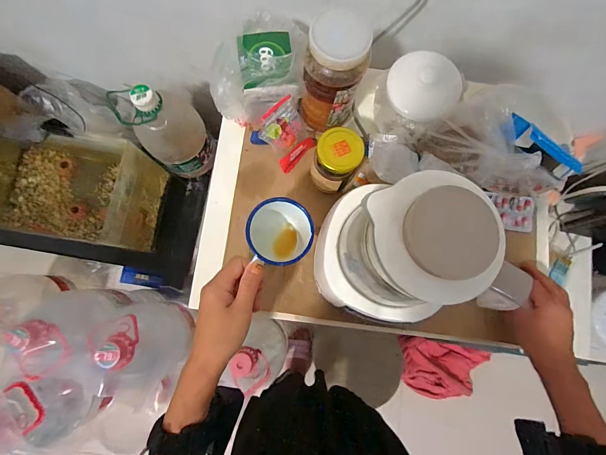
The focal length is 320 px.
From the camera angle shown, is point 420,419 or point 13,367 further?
point 420,419

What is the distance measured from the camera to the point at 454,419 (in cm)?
118.8

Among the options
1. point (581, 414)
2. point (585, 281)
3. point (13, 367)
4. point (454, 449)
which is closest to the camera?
point (581, 414)

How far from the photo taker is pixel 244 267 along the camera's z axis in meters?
0.361

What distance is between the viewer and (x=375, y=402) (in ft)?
3.225

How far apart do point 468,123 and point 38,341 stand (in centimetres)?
79.7

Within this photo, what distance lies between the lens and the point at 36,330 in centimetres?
58.3

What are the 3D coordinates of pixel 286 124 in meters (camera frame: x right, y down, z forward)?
(-0.023, -0.144, 0.445)

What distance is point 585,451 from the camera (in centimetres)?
33.9

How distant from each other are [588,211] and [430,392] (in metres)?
0.809

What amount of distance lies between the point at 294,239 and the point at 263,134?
6.00 inches

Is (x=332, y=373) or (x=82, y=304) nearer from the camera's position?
(x=82, y=304)

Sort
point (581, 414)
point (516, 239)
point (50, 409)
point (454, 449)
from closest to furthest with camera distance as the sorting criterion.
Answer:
point (581, 414) → point (516, 239) → point (50, 409) → point (454, 449)

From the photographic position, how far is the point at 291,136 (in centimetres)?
45.5

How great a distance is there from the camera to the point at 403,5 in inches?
20.57

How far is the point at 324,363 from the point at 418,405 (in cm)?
46.1

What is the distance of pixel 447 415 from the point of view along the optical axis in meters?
1.195

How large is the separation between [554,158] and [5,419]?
0.954 m

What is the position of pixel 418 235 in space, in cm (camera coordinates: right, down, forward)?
(9.3, 0.7, 25.7)

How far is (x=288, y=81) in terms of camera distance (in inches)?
16.40

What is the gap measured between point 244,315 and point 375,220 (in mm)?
174

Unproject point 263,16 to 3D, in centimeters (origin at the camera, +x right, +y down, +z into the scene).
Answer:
(-6.0, -31.9, 48.2)

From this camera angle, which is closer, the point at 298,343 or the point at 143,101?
the point at 143,101
